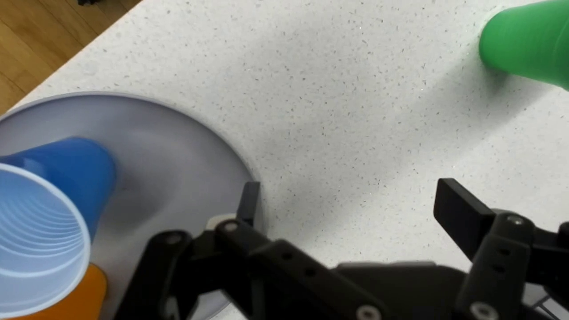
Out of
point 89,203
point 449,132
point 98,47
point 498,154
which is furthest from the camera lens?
point 498,154

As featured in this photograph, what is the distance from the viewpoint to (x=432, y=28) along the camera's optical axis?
0.307 meters

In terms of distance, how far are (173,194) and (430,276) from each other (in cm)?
26.1

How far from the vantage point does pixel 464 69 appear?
1.080 feet

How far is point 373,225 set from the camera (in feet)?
1.229

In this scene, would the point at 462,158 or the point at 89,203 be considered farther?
the point at 462,158

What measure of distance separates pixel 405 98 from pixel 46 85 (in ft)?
1.039

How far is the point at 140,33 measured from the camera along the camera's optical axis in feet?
0.841

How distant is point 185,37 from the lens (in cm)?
26.4

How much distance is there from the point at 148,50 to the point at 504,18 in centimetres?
31.5

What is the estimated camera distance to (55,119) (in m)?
0.257

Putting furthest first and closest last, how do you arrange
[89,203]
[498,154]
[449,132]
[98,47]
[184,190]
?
[498,154] → [449,132] → [184,190] → [98,47] → [89,203]

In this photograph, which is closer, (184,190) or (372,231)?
(184,190)

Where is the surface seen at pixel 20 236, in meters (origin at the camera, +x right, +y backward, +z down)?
(-0.180, -0.219, 0.054)

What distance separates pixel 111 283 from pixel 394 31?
36.7cm

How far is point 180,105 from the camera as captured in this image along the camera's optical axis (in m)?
0.282

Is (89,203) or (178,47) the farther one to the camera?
(178,47)

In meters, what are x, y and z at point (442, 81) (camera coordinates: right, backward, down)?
(0.156, -0.328, -0.076)

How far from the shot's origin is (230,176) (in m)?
0.307

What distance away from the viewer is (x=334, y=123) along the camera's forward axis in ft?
1.047

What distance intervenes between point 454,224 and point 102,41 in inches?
10.70

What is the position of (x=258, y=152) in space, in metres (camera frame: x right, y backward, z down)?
(-0.029, -0.313, -0.003)

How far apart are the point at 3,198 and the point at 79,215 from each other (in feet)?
0.293
